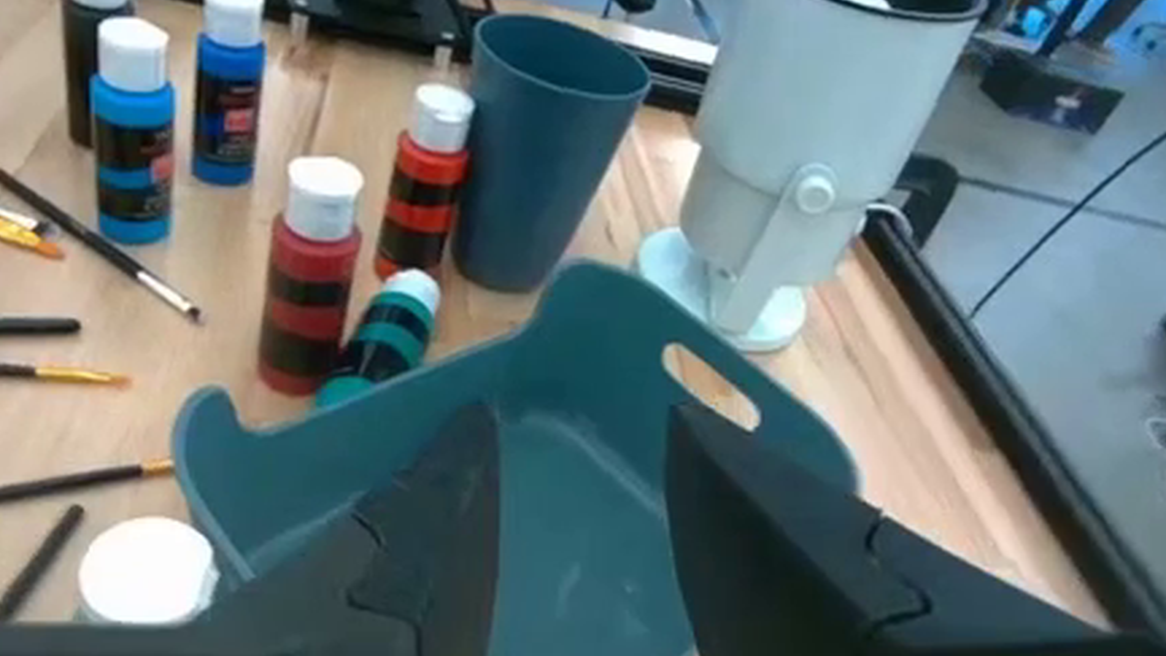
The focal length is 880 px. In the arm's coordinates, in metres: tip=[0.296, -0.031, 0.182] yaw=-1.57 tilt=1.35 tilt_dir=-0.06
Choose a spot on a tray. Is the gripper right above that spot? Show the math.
Tray: at (265, 479)
Going straight down, the gripper lands: below the picture
Gap right in the picture ≈ -0.058 m
Gap up in the picture ≈ 0.131 m
Picture right, in the arm's axes = (cos(yaw), sin(yaw)) = (cos(-1.57), sin(-1.57)) = (0.001, -1.000)
Picture up, in the arm's axes = (-sin(yaw), cos(yaw)) = (1.000, 0.001)
Move = gap right * picture right + gap up * picture up = -0.058 * (0.001, -1.000) + 0.131 * (1.000, 0.001) = (0.131, 0.058) m
Target = tip + move = (0.296, -0.031) + (0.131, 0.058) = (0.427, 0.027) m
Length of the move = sqrt(0.131^2 + 0.058^2) = 0.143 m
Lined up (within 0.02 m)? 0.143 >= 0.02, so no
